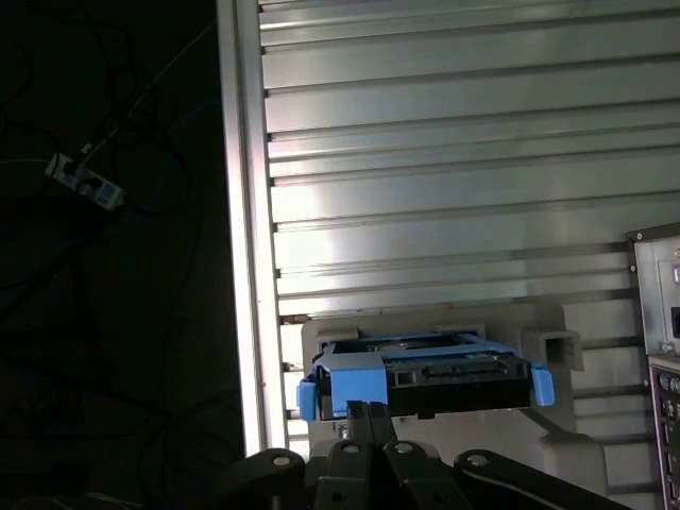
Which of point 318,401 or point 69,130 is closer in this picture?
point 318,401

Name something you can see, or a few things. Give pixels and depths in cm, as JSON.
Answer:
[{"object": "ribbed aluminium table", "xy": [425, 159], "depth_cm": 36.0}, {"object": "pale grey plastic holder", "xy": [547, 344], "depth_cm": 33.1}]

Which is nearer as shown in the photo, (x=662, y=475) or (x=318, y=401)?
(x=318, y=401)

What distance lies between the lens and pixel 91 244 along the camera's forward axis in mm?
1193

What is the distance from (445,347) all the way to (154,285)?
111.2cm

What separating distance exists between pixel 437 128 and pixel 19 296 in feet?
4.303

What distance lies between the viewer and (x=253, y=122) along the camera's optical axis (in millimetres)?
365

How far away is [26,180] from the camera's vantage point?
3.933 feet

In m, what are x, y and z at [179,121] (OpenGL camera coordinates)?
(-0.466, 0.403, -1.210)

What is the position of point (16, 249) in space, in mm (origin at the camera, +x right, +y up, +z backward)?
(-926, 33, -1188)

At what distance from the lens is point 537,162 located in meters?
0.357

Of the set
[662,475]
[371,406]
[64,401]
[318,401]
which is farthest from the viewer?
[64,401]

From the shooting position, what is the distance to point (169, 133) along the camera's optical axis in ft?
3.966

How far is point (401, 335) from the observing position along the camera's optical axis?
0.340m

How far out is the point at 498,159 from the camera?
1.175ft

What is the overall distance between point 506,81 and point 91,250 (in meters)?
1.197

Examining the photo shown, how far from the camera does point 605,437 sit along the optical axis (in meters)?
0.343

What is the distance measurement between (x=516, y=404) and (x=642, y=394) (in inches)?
8.91
